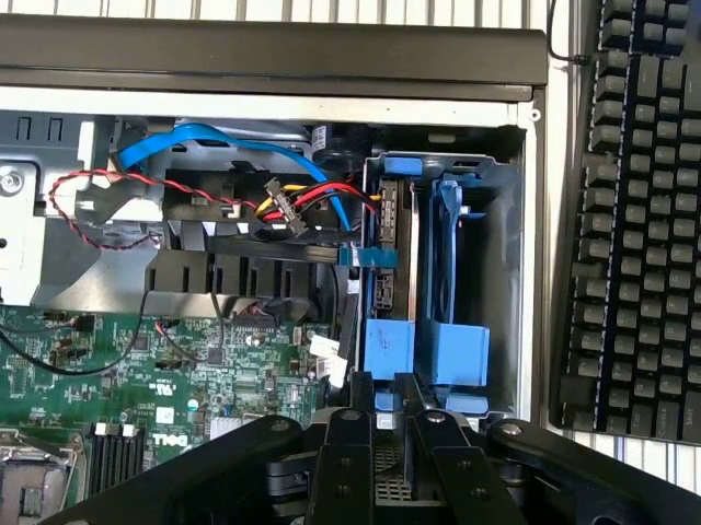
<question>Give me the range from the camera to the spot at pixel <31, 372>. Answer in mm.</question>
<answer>334 millimetres</answer>
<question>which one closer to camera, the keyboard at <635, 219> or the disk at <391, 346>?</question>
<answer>The disk</answer>
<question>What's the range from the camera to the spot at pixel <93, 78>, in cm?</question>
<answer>18.7 centimetres</answer>
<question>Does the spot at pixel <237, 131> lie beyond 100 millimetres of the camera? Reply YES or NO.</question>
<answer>YES</answer>
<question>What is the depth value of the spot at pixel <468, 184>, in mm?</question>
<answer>225 millimetres</answer>
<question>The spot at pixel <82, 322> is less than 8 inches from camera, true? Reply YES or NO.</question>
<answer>NO</answer>
